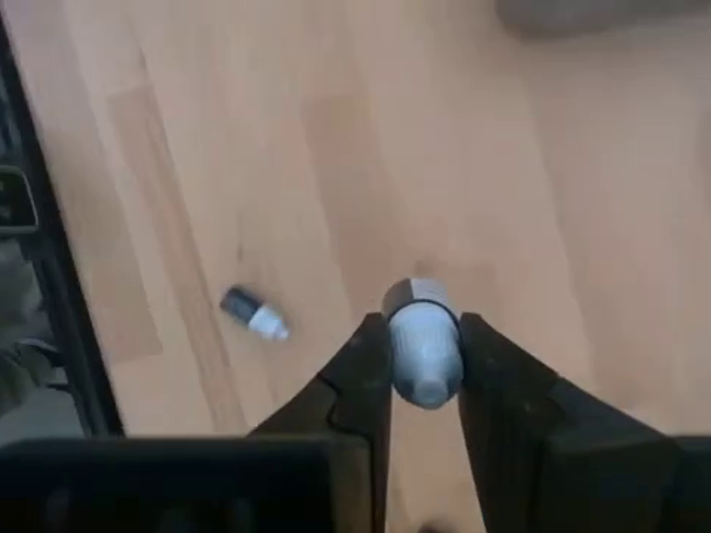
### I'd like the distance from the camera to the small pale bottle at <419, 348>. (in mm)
about 98 mm

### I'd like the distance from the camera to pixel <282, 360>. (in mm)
about 333 mm

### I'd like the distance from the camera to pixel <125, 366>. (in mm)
about 351 mm

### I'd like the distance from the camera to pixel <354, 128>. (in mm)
about 314 mm

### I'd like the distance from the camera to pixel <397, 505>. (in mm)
about 329 mm

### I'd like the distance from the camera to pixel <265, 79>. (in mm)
about 320 mm

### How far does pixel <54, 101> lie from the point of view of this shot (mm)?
about 346 mm

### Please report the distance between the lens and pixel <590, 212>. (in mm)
about 295 mm

